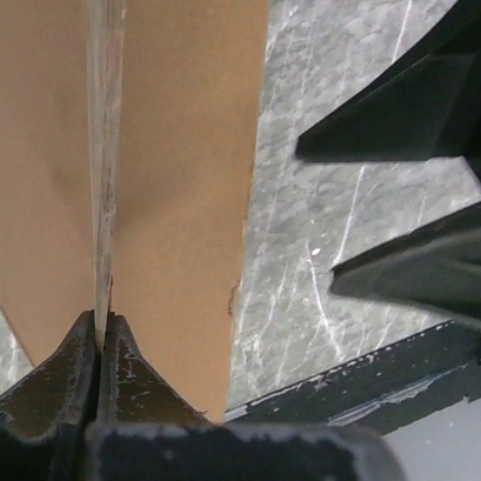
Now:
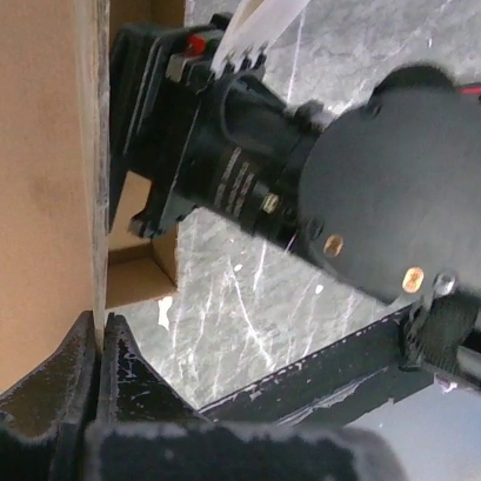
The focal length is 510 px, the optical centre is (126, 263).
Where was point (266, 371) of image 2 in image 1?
[334, 361]
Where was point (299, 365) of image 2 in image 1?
[370, 357]
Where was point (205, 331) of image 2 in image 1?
[274, 317]
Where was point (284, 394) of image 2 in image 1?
[350, 387]
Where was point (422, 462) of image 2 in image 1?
out of view
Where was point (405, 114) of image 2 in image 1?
moved
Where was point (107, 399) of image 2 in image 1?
on the gripper
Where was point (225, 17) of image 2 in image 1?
out of view
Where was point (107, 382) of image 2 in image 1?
on the gripper
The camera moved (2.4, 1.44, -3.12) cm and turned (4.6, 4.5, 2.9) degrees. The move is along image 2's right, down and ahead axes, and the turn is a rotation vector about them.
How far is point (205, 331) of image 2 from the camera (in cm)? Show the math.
Match in image 1: (274, 317)
Lens distortion: small
Without the rotation = (274, 317) rotated by (-4.6, -4.5, -2.9) degrees = (236, 351)
Shift in x = 236 − 205 = 31 px
Pixels from centre = 236 − 126 = 110 px
Depth = (focal length × move right − pixels from centre × move ahead) / shift = (510 × 2.4 − 110 × (-3.12)) / 31 = (1224 − (-343.2)) / 31 = 1567.2 / 31 = 50.6 cm
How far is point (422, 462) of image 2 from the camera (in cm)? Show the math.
Match in image 1: out of view, so can't triangulate
Estimated depth ≈ 67.9 cm
